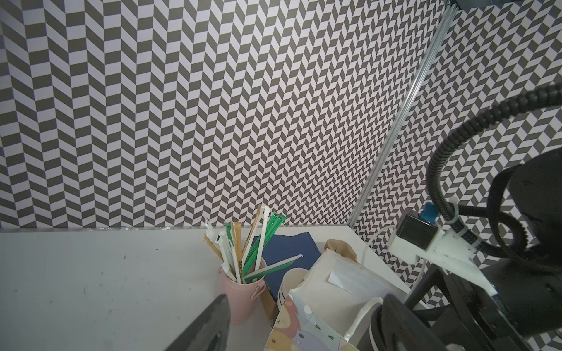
What's the left-right separation from the fingertips to the pink cup?
[A] 10.9 cm left
[B] 10.9 cm right
A
Give the along-axis distance from the fingertip plane to the pink cup.
[A] 7.9 cm
[B] 12.6 cm
[C] 20.2 cm
C
